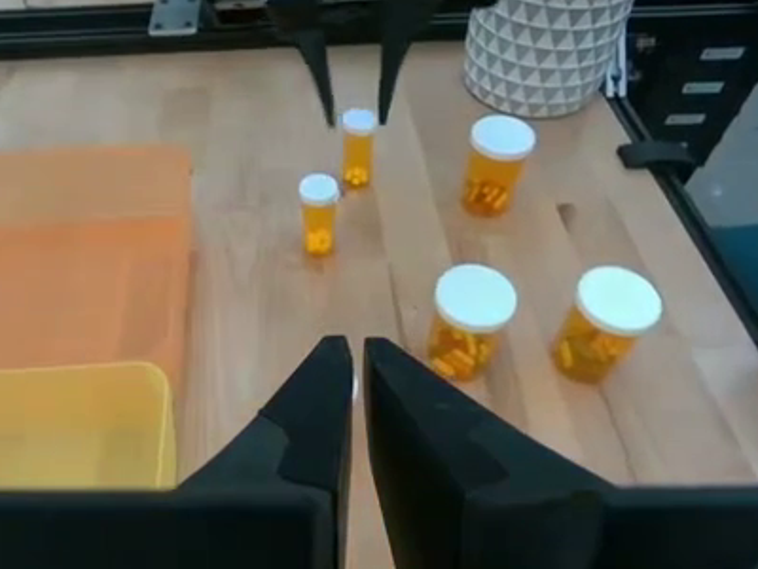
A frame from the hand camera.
The small bottle at (476,293) measures 3.7 cm across.
From where the picture was taken, the small bottle at (476,293) is about 34.6 cm away.
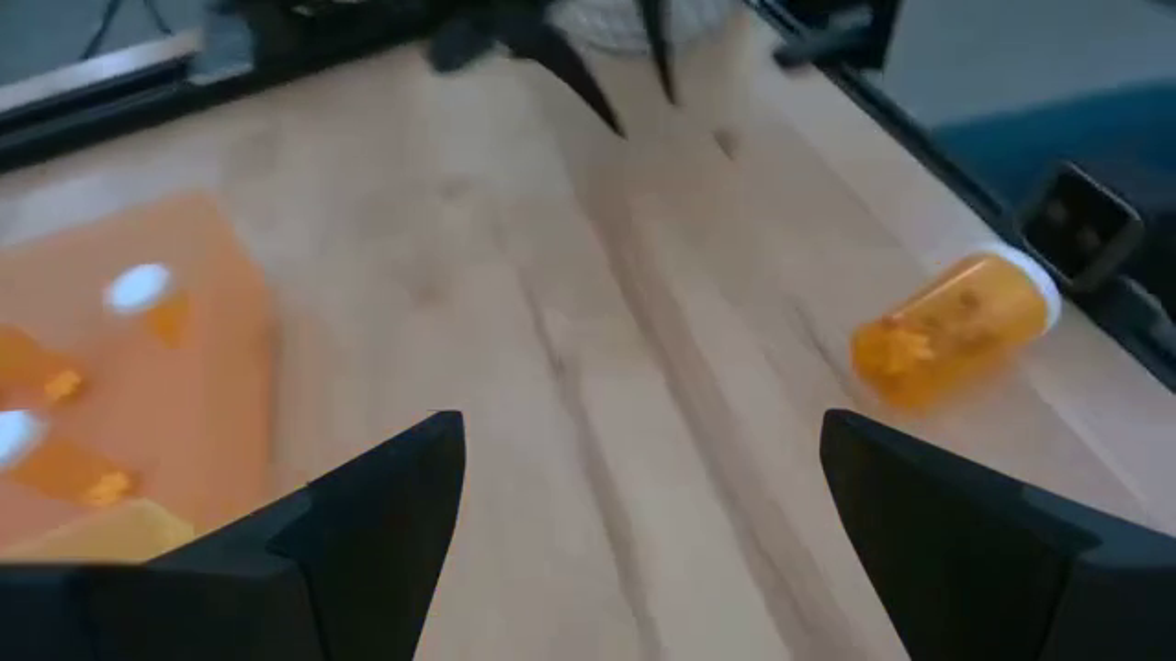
The bottle at (985,305) measures 3.9 cm across.
From where the picture was taken, the round white cap at (1018,256) is about 23.4 cm away.
